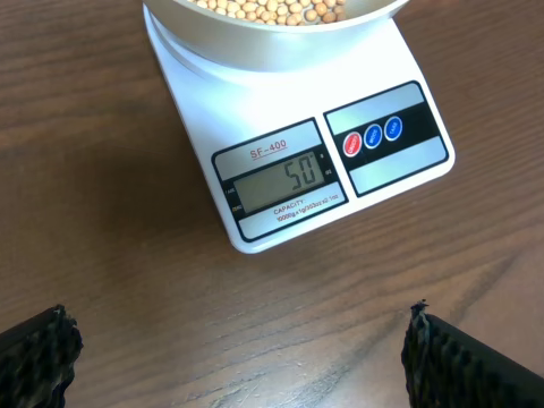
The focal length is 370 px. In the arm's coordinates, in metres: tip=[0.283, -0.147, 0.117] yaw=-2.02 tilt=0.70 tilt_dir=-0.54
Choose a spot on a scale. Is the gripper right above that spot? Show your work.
Scale: pixel (321, 139)
Where the gripper would land: (226, 311)
Offset right in the image ~ 0.054 m
Offset up in the image ~ 0.099 m
Image right, in the arm's axes = (cos(yaw), sin(yaw)) = (cos(-2.02), sin(-2.02)) = (-0.434, -0.901)
Image up, in the arm's axes = (-sin(yaw), cos(yaw)) = (0.901, -0.434)
Move = offset right * image right + offset up * image up = 0.054 * (-0.434, -0.901) + 0.099 * (0.901, -0.434) = (0.066, -0.092) m
Target = tip + move = (0.283, -0.147) + (0.066, -0.092) = (0.349, -0.239) m
Length of the move = sqrt(0.066**2 + (-0.092)**2) = 0.113 m
Lined up (within 0.02 m)? 0.113 >= 0.02, so no
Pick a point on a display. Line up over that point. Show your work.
Display: pixel (292, 176)
Where the gripper would land: (226, 311)
Offset right in the image ~ 0.037 m
Offset up in the image ~ 0.078 m
Image right, in the arm's axes = (cos(yaw), sin(yaw)) = (cos(-2.02), sin(-2.02)) = (-0.434, -0.901)
Image up, in the arm's axes = (-sin(yaw), cos(yaw)) = (0.901, -0.434)
Move = offset right * image right + offset up * image up = 0.037 * (-0.434, -0.901) + 0.078 * (0.901, -0.434) = (0.054, -0.067) m
Target = tip + move = (0.283, -0.147) + (0.054, -0.067) = (0.337, -0.214) m
Length of the move = sqrt(0.054**2 + (-0.067)**2) = 0.086 m
Lined up already (within 0.02 m)? 0.086 >= 0.02, so no
